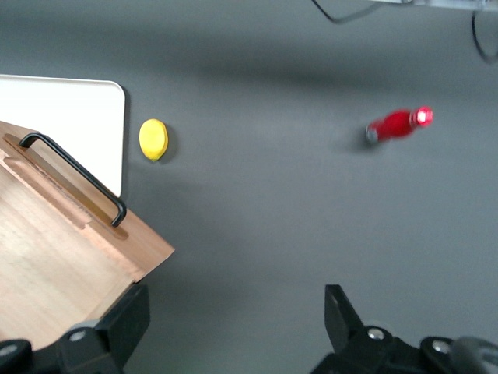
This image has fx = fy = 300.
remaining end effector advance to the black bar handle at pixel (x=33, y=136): 23.9 cm
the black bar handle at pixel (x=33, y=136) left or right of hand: left
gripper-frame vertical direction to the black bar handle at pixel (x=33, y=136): up
